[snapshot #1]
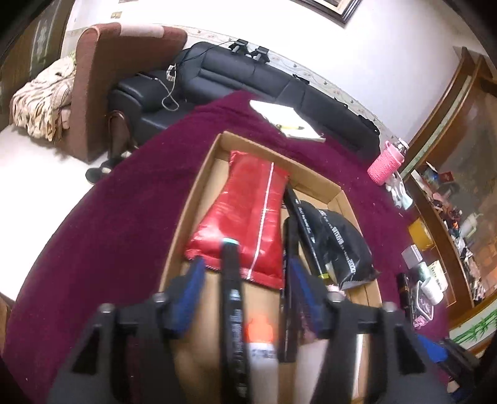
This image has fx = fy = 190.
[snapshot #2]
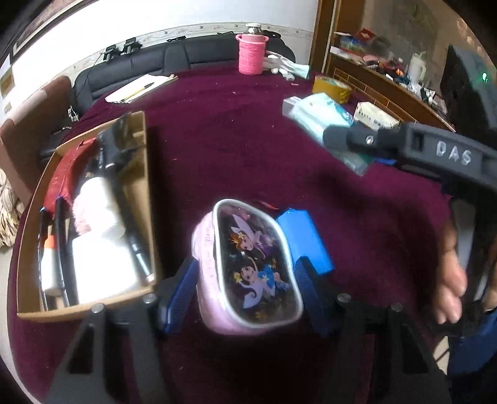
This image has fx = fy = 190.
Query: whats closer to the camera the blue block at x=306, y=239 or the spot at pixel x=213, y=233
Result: The spot at pixel x=213, y=233
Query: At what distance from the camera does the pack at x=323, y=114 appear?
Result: 124 mm
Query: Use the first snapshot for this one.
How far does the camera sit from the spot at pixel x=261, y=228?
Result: 162 mm
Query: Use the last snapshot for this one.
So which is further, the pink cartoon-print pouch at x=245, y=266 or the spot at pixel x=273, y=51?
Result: The spot at pixel x=273, y=51
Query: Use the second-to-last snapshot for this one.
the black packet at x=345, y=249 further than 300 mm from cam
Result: No
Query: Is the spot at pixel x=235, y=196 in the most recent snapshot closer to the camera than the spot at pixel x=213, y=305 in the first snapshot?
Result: No
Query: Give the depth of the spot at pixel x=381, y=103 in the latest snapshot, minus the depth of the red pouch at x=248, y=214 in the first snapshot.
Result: 605 mm
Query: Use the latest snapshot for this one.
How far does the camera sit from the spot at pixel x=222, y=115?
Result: 319 mm
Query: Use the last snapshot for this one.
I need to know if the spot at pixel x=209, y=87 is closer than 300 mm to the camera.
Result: No
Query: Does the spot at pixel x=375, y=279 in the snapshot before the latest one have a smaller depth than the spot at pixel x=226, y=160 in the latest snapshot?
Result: Yes
